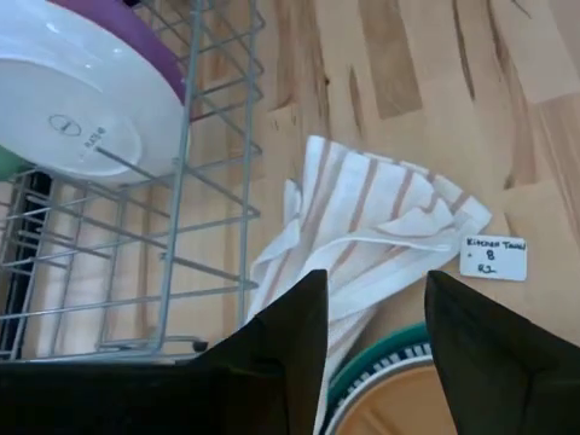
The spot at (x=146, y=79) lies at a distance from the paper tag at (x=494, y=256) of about 313 millimeters.
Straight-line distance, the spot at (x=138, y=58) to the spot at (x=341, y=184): 188 millimeters.
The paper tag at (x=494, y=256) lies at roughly 297 millimeters from the camera.
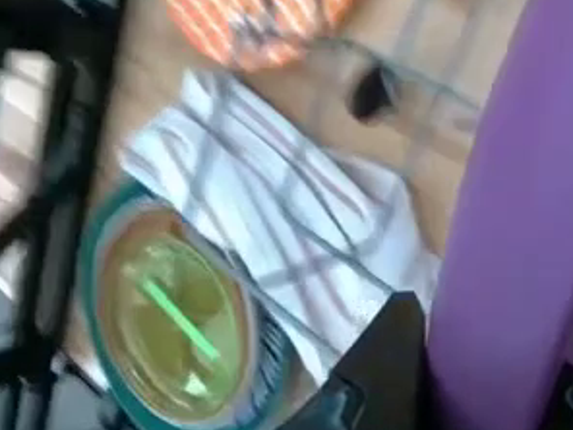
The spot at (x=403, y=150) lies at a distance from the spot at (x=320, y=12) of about 120 millimeters.
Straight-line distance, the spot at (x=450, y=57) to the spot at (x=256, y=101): 153 millimeters.
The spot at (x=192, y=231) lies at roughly 528 millimeters from the camera.
